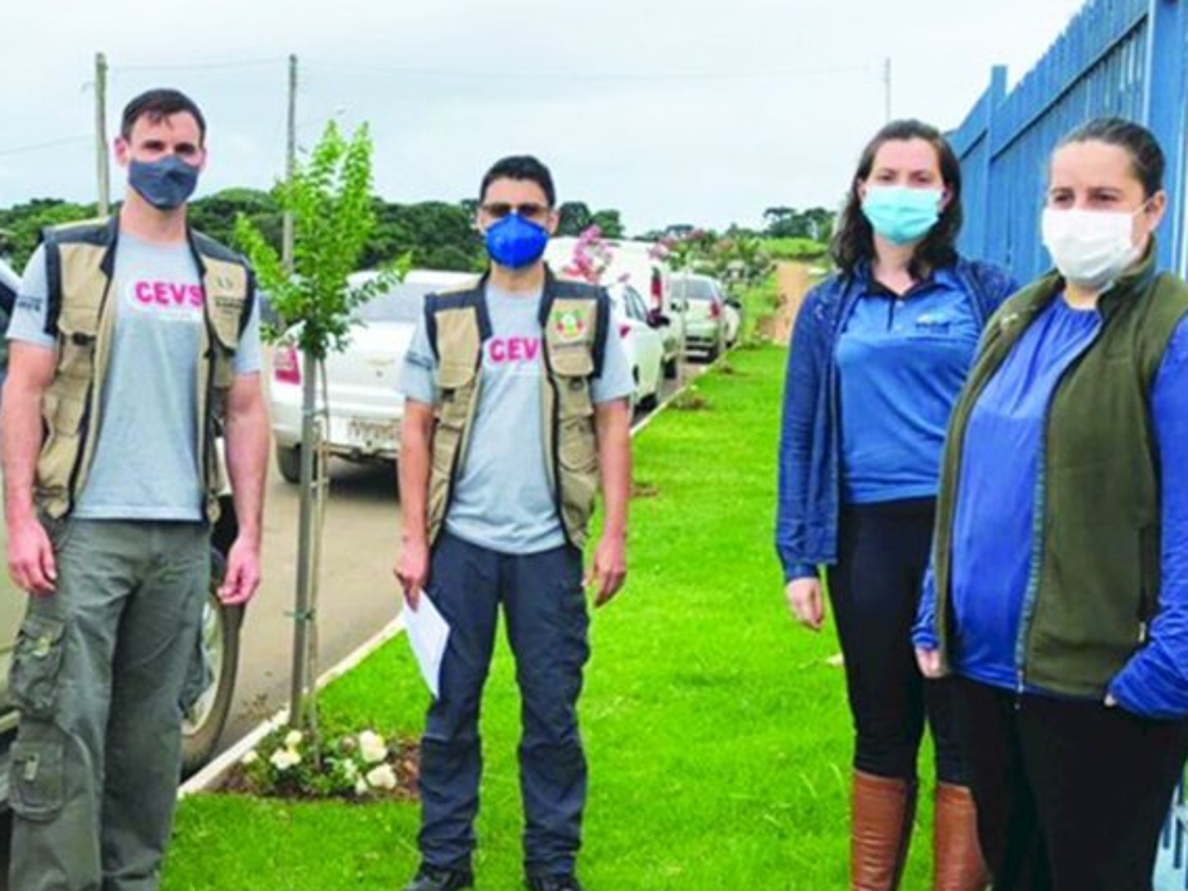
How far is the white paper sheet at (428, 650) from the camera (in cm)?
414.8
